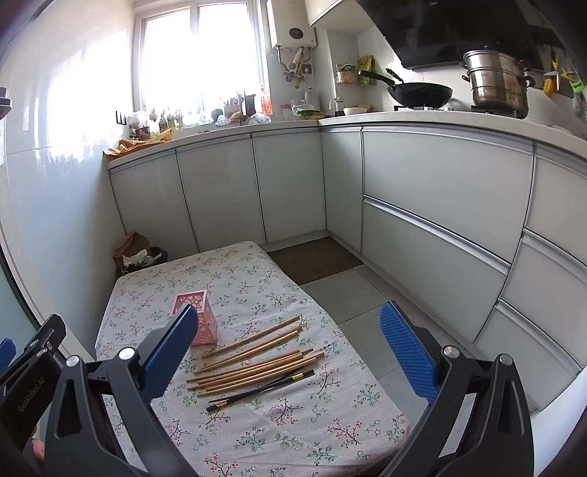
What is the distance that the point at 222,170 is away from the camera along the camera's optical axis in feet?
3.601

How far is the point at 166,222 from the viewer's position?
1.089 m

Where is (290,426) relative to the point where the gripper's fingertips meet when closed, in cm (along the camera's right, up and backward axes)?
(0.1, -25.5, -14.1)

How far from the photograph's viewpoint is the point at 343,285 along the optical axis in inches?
42.26

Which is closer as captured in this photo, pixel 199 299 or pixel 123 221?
pixel 199 299

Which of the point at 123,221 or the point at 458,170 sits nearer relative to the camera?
the point at 458,170

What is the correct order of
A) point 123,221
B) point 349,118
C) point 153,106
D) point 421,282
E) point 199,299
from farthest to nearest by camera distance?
1. point 153,106
2. point 123,221
3. point 349,118
4. point 421,282
5. point 199,299

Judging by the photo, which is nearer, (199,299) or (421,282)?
(199,299)

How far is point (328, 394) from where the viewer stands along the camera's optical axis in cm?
31.9

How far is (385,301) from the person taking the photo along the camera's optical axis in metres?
0.922

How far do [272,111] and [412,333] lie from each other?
1.790m

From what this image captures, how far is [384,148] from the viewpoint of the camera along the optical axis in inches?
30.51

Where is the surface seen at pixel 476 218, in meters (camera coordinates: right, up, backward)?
(0.534, 0.070, -0.481)

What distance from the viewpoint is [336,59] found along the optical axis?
1212 mm

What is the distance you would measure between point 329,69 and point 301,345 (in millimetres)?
1717

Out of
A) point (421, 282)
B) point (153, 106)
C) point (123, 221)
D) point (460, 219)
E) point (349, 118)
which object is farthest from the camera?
point (153, 106)

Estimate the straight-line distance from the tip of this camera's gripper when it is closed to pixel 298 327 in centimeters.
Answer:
37.3

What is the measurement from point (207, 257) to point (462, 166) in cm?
89.2

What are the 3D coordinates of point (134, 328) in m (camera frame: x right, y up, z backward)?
(-0.422, -0.234, -0.475)

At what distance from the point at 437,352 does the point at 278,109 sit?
181.3 cm

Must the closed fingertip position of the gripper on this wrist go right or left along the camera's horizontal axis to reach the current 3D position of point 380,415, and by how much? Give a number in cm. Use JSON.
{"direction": "right", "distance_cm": 14.5}

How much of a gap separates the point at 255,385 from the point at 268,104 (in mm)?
1761

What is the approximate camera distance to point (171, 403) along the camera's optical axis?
30.1 centimetres

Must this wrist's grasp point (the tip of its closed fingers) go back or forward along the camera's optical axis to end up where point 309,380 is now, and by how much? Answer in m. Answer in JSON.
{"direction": "forward", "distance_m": 0.221}

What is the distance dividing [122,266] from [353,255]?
1243 mm

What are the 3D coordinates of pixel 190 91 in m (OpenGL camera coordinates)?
(-0.774, 1.181, -1.349)

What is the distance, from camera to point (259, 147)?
1.115 metres
